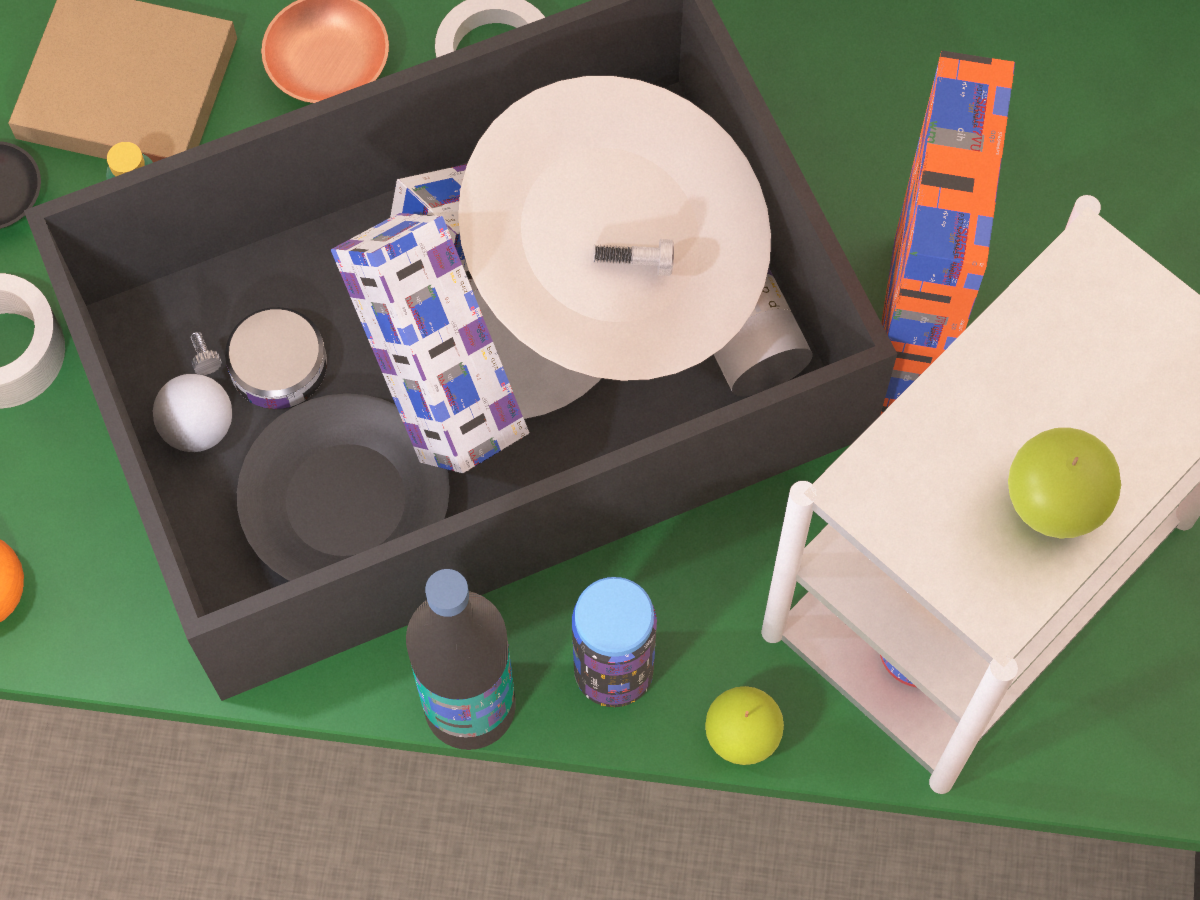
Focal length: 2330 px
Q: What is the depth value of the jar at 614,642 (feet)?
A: 5.9 feet.
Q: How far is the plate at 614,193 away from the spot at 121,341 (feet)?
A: 1.5 feet.
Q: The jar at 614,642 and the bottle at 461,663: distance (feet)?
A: 0.4 feet.
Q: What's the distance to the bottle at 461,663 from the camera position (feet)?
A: 5.7 feet.
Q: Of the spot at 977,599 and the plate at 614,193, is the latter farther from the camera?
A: Yes.
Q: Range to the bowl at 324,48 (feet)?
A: 7.1 feet.
